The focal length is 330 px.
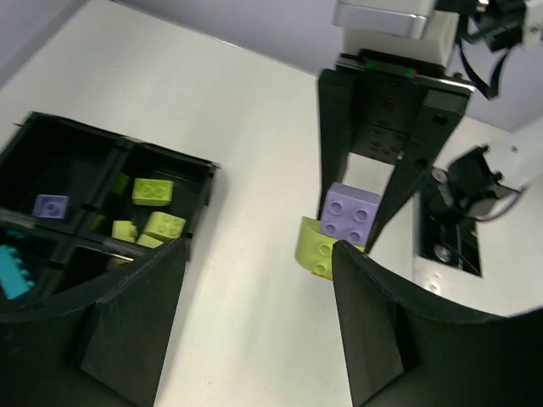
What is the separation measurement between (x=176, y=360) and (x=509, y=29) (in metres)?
0.437

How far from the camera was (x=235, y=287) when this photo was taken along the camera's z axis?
1.461 ft

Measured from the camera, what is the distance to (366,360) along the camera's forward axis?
0.095 m

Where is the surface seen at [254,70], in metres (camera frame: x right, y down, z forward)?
(-0.028, -0.272, 0.653)

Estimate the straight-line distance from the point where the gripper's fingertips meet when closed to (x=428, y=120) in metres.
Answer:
0.118

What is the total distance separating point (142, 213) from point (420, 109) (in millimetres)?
386

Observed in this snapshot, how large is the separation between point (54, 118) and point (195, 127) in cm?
20.1

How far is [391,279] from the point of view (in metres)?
0.097

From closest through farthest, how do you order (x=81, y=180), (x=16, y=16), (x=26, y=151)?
(x=26, y=151)
(x=81, y=180)
(x=16, y=16)

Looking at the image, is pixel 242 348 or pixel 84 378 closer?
pixel 84 378

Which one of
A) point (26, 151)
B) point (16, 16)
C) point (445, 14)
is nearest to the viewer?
point (445, 14)

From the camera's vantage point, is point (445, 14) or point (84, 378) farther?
point (445, 14)

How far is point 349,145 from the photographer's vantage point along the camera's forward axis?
0.234 metres

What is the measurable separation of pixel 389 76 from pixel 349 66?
0.080 feet

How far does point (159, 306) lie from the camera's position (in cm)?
11.6

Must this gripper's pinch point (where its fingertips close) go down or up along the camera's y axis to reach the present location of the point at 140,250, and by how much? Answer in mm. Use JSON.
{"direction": "down", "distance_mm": 29}

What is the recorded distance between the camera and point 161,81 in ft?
1.913

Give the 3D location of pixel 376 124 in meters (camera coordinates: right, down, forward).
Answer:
(0.072, -0.056, 0.221)

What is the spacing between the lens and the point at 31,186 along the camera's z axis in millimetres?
437

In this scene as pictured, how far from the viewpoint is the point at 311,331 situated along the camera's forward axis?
0.443 meters

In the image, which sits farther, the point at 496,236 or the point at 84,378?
the point at 496,236

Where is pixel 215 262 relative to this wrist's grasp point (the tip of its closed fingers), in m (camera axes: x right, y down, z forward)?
(-0.066, 0.057, 0.306)

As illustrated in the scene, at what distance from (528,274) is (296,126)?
486 millimetres

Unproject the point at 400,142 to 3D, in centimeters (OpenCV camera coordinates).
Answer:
(9.1, -4.5, 22.8)

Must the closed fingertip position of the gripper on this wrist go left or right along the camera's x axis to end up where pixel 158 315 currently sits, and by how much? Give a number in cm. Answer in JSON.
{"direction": "left", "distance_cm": 3.2}

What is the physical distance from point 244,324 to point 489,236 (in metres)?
0.474

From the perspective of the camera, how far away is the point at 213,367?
394mm
